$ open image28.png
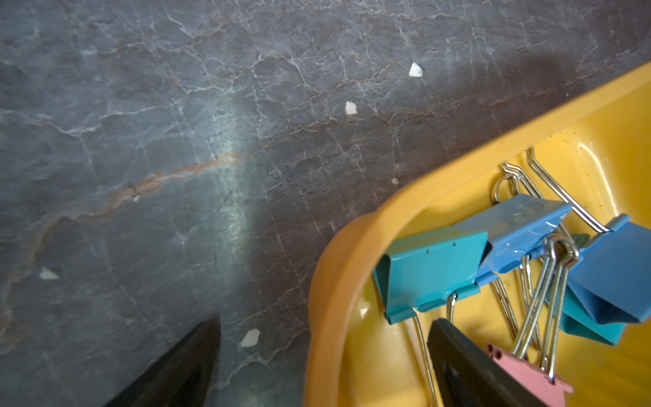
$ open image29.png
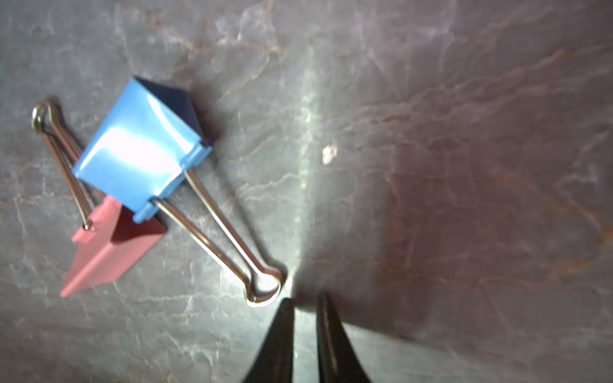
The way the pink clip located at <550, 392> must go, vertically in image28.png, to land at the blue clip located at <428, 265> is up.
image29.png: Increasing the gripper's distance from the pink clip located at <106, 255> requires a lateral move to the right.
